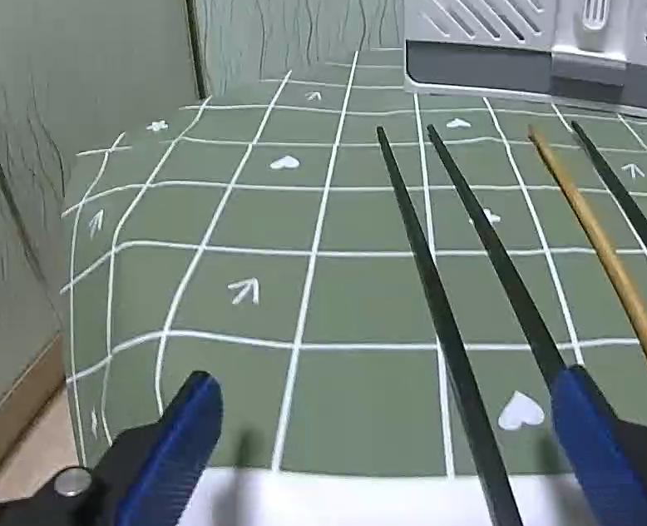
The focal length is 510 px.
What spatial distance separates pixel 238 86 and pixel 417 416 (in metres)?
0.291

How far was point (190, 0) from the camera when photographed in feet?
2.613

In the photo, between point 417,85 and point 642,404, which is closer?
point 642,404

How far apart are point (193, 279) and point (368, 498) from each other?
11.3cm

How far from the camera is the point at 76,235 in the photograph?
25.8 centimetres

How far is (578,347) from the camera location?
0.160m

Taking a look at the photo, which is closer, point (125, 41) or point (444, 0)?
point (444, 0)

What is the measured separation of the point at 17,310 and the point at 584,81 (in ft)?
2.327

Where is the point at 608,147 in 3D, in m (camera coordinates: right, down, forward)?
(0.170, -0.070, 0.268)

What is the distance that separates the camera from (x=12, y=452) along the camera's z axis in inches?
24.61

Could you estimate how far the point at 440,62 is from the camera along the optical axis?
326mm

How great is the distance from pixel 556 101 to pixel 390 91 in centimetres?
12.0

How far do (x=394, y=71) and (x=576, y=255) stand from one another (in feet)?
0.820

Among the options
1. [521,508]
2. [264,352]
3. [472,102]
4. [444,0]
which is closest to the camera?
[521,508]

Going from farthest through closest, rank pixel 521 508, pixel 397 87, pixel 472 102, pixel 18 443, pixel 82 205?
pixel 18 443 > pixel 397 87 > pixel 472 102 > pixel 82 205 > pixel 521 508

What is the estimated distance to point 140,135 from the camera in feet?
1.018

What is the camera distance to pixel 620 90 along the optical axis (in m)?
0.299

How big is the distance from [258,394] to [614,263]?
14.8 centimetres

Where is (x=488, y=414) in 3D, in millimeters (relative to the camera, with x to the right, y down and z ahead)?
(49, 47, 145)

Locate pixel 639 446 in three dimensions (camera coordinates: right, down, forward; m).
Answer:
(0.055, 0.033, 0.074)

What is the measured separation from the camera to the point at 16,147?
565mm

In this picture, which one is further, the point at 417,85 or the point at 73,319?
the point at 417,85

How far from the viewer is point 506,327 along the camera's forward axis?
17.1cm
